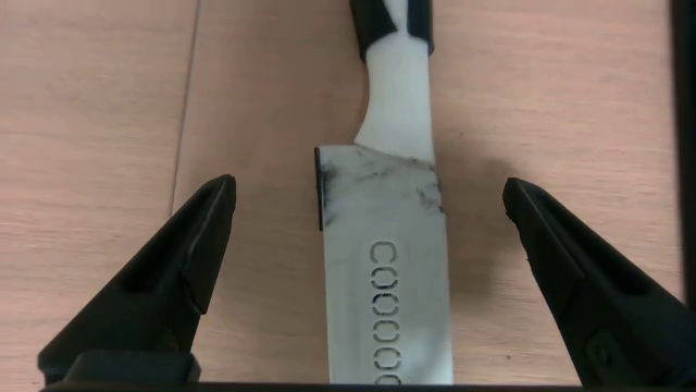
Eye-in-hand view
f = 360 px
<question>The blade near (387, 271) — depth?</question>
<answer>12.3 centimeters, roughly.</answer>
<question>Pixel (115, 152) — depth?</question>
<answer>14.2 centimeters, roughly.</answer>
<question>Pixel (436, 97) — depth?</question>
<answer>15.0 centimeters, roughly.</answer>
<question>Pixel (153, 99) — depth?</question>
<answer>14.7 centimeters, roughly.</answer>
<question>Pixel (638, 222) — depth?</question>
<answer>14.3 centimeters, roughly.</answer>
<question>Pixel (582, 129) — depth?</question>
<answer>15.0 centimeters, roughly.</answer>
